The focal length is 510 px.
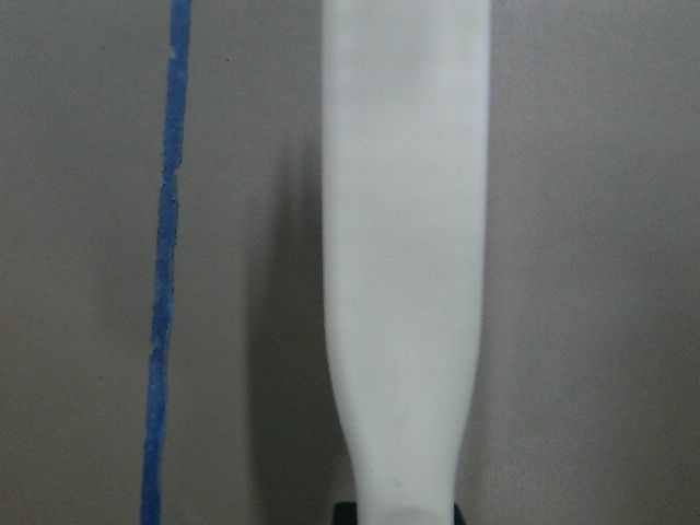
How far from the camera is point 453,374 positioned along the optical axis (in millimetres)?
113

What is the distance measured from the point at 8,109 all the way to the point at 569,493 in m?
0.33

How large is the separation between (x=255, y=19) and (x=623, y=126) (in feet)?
0.62

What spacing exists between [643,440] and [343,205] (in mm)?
212

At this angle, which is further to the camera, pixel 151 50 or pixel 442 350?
pixel 151 50

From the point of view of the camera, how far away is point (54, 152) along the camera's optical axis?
252 mm

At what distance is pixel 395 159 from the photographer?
116 millimetres

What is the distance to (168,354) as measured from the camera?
246mm

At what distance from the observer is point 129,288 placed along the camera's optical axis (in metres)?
0.25

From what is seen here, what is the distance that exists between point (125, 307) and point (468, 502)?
0.19 meters

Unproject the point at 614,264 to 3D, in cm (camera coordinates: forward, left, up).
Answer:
(24.4, -12.7, -0.2)

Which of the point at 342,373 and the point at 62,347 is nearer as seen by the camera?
the point at 342,373

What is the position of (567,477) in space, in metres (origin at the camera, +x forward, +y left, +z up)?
(0.241, -0.103, -0.103)

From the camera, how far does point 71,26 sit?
254 mm

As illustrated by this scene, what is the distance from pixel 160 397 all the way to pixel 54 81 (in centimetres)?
16.7

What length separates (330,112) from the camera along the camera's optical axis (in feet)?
0.41

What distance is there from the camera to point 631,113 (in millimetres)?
246

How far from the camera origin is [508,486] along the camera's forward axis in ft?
0.79

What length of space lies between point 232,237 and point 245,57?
0.09 meters

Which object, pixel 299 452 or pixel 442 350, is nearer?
pixel 442 350

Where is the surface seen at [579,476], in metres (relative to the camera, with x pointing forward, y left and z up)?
(0.241, -0.109, -0.103)
